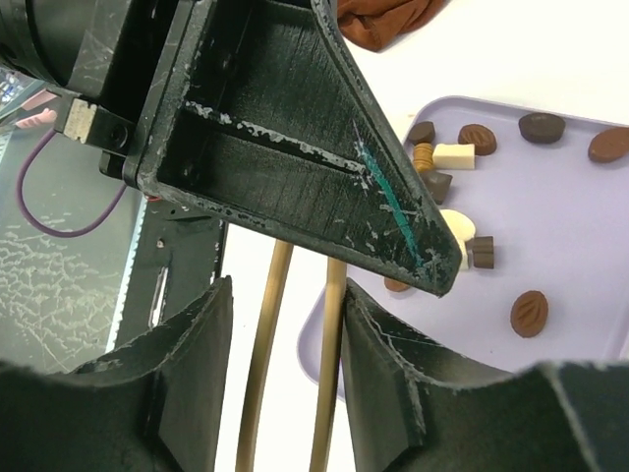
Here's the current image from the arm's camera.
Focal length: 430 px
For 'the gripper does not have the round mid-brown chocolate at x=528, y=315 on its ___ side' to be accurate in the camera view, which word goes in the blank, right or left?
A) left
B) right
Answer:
A
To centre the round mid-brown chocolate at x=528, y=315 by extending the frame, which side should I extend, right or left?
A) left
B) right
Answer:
B
